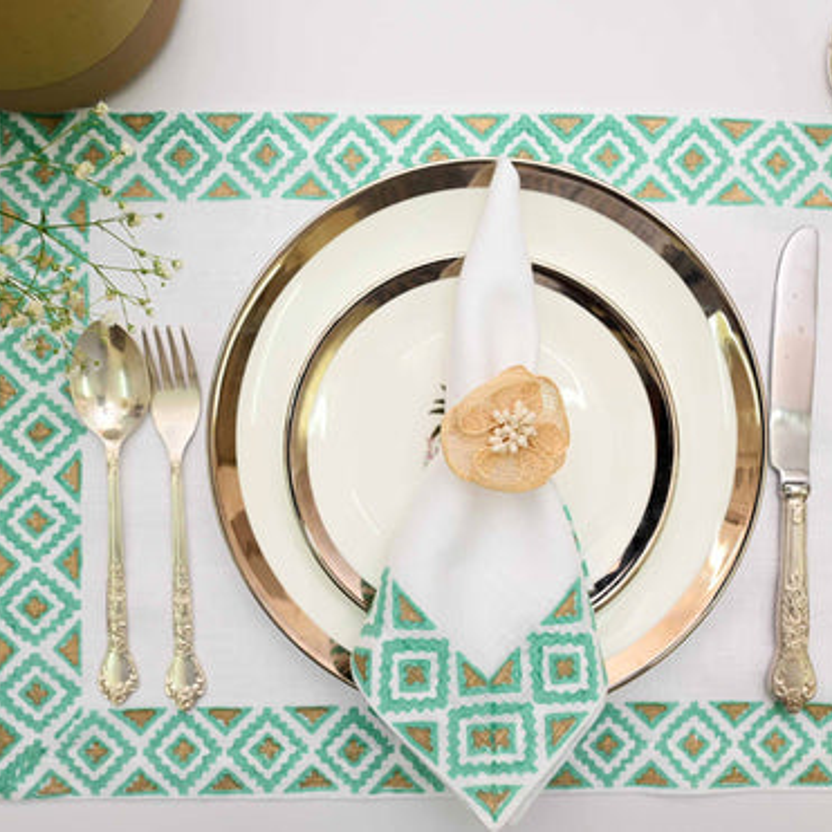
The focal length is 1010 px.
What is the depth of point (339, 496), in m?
0.505
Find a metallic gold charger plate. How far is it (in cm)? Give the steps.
Position in the image: (568, 250)
Edge pixels: (218, 375), (761, 407)
Size in the image = sqrt((761 - 218)^2 + (407 - 375)^2) = 544 px
Actual size ≈ 26.7 cm
Depth = focal length * actual size / size in the image = 1010 * 26.7 / 544 = 49.6 cm
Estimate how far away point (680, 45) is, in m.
0.513
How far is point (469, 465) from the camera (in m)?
0.455
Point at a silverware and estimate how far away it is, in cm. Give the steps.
Position in the image: (792, 456)
Edge pixels: (792, 712), (797, 232)
Size in the image = sqrt((797 - 792)^2 + (712 - 232)^2) = 480 px
Actual size ≈ 24.0 cm
Depth = focal length * actual size / size in the image = 1010 * 24.0 / 480 = 50.5 cm
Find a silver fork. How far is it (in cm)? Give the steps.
Position in the image: (178, 436)
Edge pixels: (169, 328), (187, 709)
Size in the image = sqrt((187 - 169)^2 + (709 - 328)^2) = 381 px
Actual size ≈ 19.1 cm
Depth = focal length * actual size / size in the image = 1010 * 19.1 / 381 = 50.6 cm
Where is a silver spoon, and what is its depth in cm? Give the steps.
Position in the image: (113, 420)
Edge pixels: (108, 326), (117, 703)
Size in the image = sqrt((117 - 108)^2 + (703 - 326)^2) = 377 px
Actual size ≈ 18.7 cm
Depth = focal length * actual size / size in the image = 1010 * 18.7 / 377 = 50.1 cm
